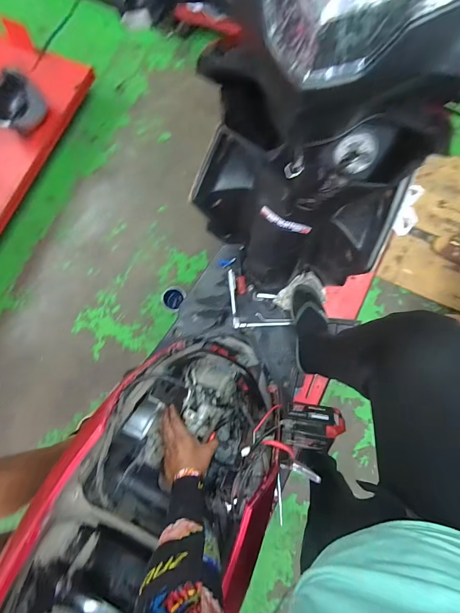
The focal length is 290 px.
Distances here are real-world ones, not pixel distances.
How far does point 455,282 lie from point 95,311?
64.57 inches

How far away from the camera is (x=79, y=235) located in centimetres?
148.3

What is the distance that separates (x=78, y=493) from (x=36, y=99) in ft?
5.519

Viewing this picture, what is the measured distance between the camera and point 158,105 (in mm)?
1598

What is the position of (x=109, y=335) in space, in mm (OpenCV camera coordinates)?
(-564, 136, 1383)

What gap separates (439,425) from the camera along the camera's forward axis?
0.373 metres

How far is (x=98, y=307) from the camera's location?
141.4 cm

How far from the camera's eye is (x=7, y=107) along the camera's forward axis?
130.5 cm

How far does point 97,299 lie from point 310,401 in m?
1.080

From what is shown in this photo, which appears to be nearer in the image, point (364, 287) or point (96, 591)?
point (96, 591)

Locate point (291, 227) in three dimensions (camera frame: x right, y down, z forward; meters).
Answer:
(0.136, -0.172, 0.641)

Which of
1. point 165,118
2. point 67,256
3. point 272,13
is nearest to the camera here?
point 272,13

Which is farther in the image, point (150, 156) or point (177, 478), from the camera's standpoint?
point (150, 156)

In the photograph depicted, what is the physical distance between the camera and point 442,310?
126.8 centimetres

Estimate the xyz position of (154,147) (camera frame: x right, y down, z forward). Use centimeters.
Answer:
(-40.1, -84.9, 156.1)

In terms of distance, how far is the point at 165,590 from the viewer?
0.335 meters

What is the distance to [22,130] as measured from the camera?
1370 millimetres

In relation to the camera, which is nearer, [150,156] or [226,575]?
[226,575]

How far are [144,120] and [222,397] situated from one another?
1544mm

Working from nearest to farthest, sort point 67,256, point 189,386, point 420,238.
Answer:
1. point 189,386
2. point 420,238
3. point 67,256

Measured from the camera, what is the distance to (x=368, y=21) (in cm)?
21.2

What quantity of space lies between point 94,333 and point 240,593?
1.173 metres

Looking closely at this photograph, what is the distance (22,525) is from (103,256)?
1.203m
